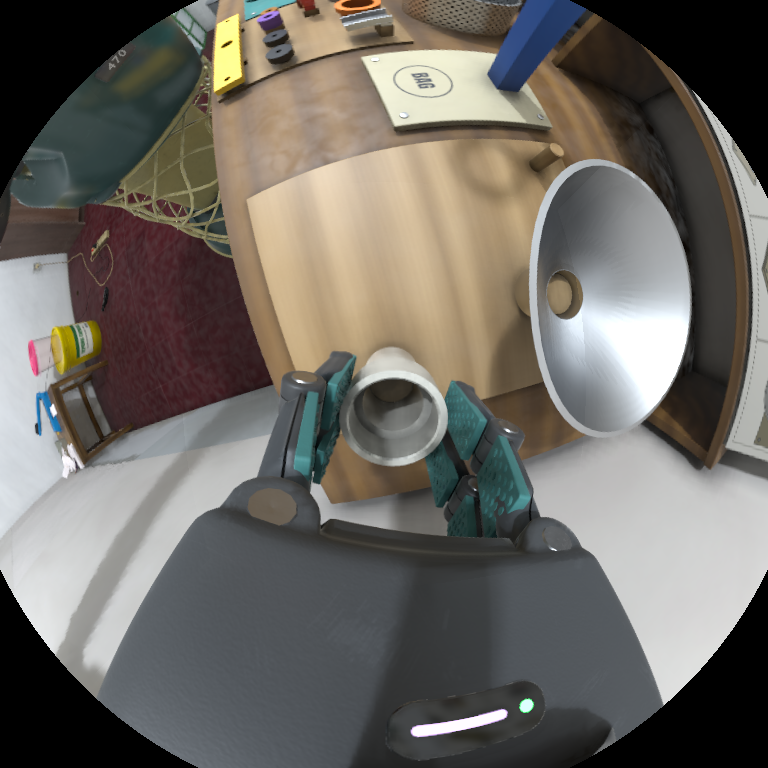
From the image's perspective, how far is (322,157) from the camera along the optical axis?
0.508 ft

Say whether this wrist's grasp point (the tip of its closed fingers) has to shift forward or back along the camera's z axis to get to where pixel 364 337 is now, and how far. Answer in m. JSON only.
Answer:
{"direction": "forward", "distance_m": 0.077}

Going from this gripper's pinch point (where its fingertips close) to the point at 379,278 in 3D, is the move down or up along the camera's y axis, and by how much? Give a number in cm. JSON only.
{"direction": "up", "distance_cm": 10.2}

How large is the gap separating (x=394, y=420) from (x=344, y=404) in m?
0.051

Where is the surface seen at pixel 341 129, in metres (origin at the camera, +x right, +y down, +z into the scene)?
(-0.037, -0.223, 0.144)

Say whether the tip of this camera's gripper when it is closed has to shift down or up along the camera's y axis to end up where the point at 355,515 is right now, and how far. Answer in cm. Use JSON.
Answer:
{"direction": "down", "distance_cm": 13.1}

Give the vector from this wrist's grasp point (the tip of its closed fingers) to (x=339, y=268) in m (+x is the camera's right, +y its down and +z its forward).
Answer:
(-0.039, -0.110, 0.058)

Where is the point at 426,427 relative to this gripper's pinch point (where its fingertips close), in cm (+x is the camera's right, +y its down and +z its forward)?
(2.0, 0.5, 1.6)

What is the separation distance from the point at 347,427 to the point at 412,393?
2.83 inches

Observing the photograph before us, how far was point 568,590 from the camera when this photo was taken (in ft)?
0.081

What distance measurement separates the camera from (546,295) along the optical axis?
0.478ft

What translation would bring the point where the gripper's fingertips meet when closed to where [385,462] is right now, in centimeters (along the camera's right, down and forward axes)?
(-0.4, 2.2, 0.6)

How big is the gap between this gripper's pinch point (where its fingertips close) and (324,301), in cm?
12.1

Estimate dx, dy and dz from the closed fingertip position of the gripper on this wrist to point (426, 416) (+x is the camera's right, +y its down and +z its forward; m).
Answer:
(0.020, -0.001, 0.021)

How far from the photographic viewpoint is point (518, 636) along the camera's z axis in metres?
0.019

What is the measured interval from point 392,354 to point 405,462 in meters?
0.073

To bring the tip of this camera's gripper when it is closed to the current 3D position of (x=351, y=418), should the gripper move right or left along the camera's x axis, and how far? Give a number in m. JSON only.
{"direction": "left", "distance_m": 0.022}

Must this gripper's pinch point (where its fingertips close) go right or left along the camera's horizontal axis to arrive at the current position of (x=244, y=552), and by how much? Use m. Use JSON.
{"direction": "left", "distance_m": 0.022}

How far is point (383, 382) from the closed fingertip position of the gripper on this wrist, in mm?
57

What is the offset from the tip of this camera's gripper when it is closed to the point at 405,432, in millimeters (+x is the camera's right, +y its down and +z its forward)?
(8, 9, 25)
